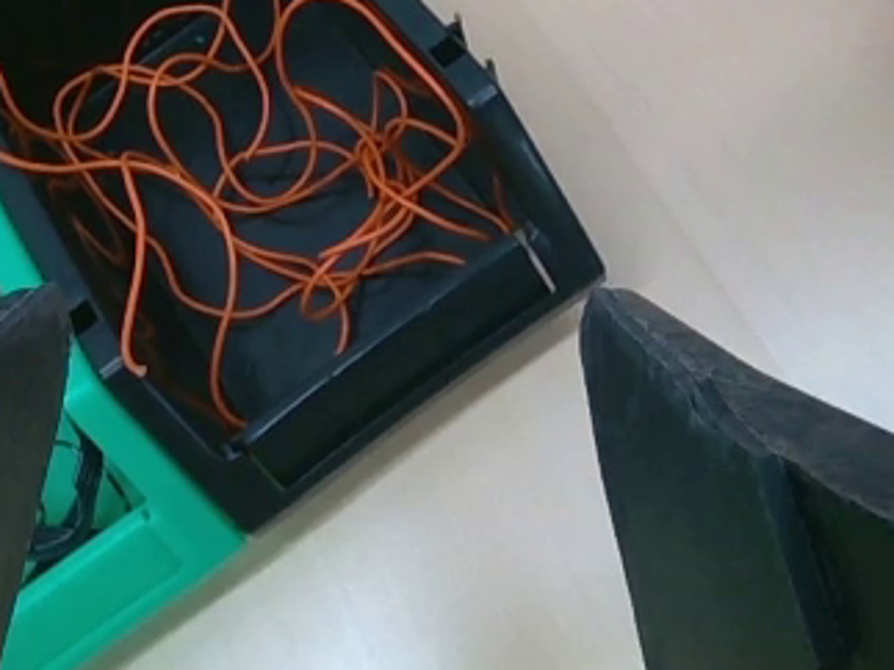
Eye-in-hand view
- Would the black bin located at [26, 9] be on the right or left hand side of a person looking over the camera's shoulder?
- Left.
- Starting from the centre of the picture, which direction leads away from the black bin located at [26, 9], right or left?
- Right.
